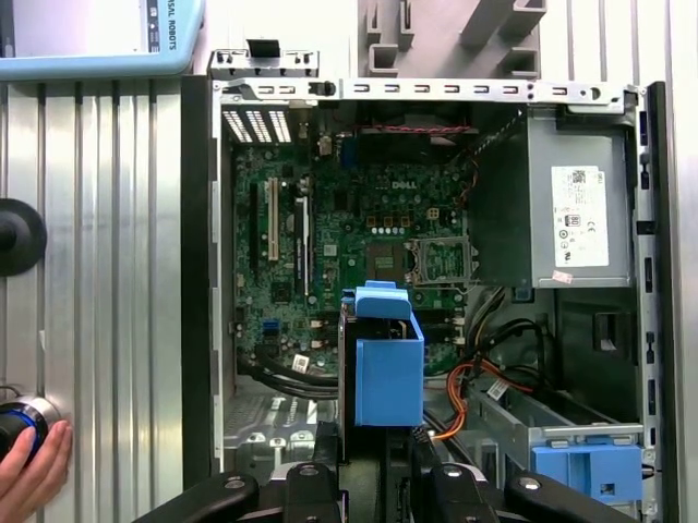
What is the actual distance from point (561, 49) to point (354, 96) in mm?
335

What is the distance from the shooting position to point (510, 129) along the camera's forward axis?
1.186ft

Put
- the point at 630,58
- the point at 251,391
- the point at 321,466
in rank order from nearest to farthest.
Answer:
1. the point at 321,466
2. the point at 251,391
3. the point at 630,58

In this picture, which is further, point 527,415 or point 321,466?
point 527,415

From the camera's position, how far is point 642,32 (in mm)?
503

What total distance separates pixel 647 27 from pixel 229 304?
0.574 m

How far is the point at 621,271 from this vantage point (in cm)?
32.9

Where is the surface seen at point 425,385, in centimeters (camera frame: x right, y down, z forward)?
(8.2, 12.7, 46.1)

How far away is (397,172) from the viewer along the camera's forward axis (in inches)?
18.36

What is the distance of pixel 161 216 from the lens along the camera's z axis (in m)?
0.469

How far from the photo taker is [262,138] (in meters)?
0.433

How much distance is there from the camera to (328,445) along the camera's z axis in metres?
0.133

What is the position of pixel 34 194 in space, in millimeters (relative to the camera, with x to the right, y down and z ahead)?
(-342, -78, 463)

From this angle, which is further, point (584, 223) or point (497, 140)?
point (497, 140)

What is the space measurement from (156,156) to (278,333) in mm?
237

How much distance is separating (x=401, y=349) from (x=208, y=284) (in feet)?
0.694

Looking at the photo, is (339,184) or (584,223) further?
(339,184)

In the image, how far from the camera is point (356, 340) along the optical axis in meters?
0.130

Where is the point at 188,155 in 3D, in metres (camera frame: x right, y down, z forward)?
(-0.113, -0.078, 0.301)

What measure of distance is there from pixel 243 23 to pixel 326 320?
34.3cm

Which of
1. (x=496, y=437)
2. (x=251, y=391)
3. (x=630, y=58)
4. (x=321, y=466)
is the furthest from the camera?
(x=630, y=58)

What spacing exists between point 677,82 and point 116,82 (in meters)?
0.645

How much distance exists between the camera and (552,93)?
0.317 m
